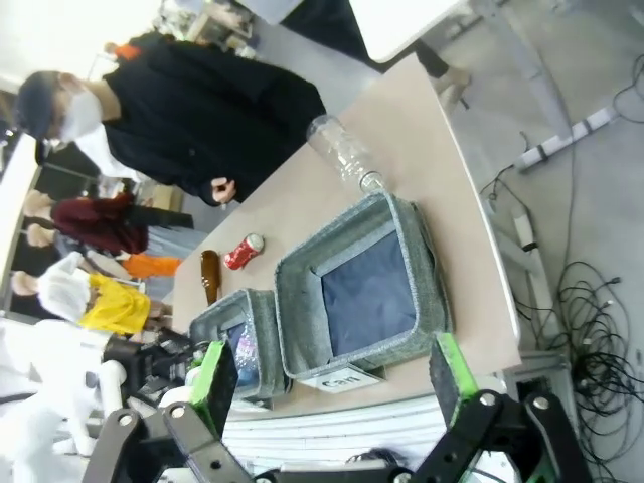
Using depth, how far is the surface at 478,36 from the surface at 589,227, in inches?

About 50.8 inches.

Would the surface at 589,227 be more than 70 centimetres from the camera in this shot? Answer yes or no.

Yes.

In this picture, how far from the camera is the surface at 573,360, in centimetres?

About 100.1 centimetres.

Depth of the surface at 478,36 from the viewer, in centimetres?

About 169.1 centimetres.

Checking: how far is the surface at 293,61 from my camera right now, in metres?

About 2.997 metres.

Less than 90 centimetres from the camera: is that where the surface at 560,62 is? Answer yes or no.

No.

